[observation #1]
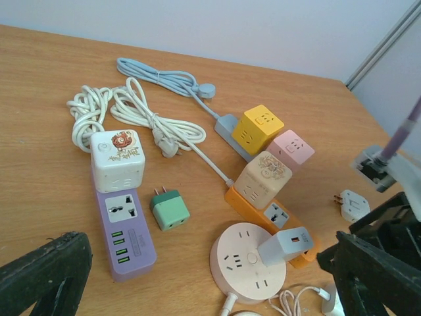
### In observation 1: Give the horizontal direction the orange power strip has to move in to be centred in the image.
Left.

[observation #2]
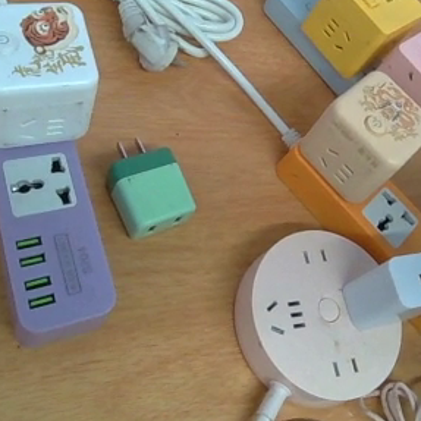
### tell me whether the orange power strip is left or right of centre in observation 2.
Right.

